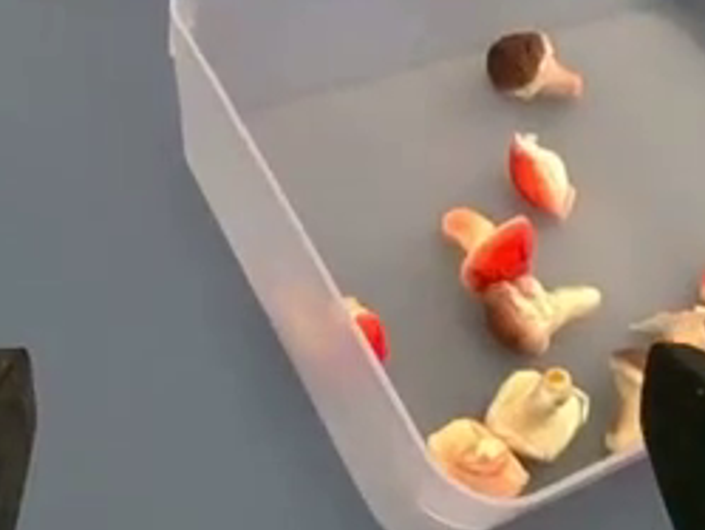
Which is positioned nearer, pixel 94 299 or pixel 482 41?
pixel 94 299

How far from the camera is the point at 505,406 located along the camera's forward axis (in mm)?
288

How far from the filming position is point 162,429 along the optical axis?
272 millimetres

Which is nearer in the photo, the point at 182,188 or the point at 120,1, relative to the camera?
the point at 182,188

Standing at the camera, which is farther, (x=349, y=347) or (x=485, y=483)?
(x=485, y=483)

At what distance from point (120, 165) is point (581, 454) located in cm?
18.1

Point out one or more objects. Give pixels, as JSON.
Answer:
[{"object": "clear basket", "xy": [612, 162]}]

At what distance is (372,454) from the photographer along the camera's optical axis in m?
0.250

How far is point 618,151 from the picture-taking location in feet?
1.217

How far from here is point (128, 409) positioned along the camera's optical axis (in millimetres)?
273

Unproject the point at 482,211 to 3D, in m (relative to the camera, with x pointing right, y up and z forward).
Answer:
(0.045, 0.020, 0.340)

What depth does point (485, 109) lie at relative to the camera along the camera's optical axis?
0.370 metres

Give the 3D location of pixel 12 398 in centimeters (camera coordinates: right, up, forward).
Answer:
(-3.7, -1.4, 9.5)

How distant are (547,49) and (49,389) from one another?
0.226 m

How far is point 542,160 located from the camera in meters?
0.337

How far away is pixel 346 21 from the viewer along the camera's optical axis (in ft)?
1.084

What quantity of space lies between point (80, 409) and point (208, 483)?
4.4cm

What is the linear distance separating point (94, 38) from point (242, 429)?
0.563 ft
